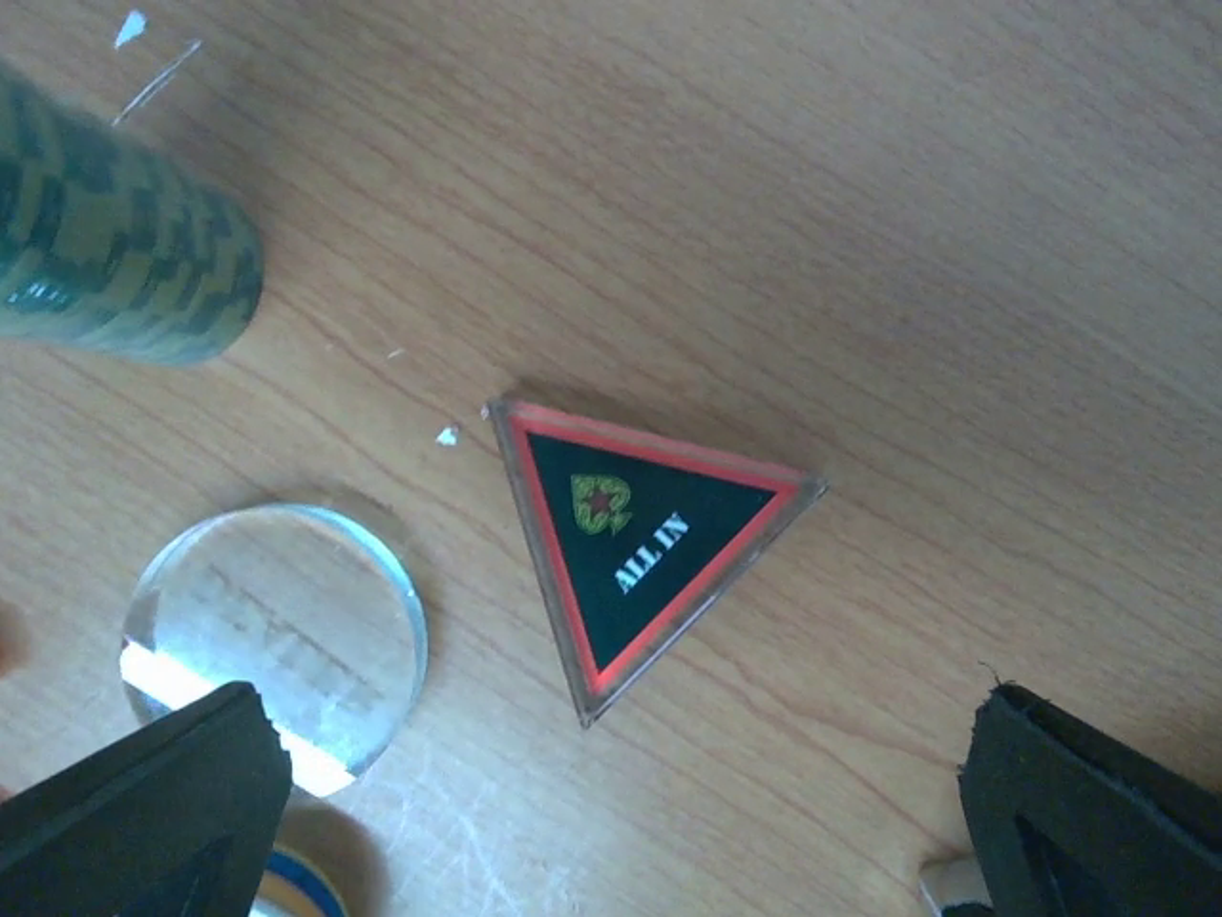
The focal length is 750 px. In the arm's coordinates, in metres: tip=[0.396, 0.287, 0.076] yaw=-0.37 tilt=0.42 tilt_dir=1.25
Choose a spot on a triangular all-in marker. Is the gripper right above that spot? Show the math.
Triangular all-in marker: pixel (642, 524)
Spot straight below the gripper: (627, 612)
Offset right in the image: about 0.003 m
Offset up in the image: about 0.018 m
Image right, in the arm's axes = (cos(yaw), sin(yaw)) = (cos(-0.37), sin(-0.37)) = (0.932, -0.362)
Image up, in the arm's axes = (-sin(yaw), cos(yaw)) = (0.362, 0.932)
Move = offset right * image right + offset up * image up = 0.003 * (0.932, -0.362) + 0.018 * (0.362, 0.932) = (0.009, 0.016) m
Target = tip + move = (0.396, 0.287) + (0.009, 0.016) = (0.405, 0.303) m
Length of the move = sqrt(0.009^2 + 0.016^2) = 0.018 m
Lined up (within 0.02 m)? 0.018 < 0.02, so yes
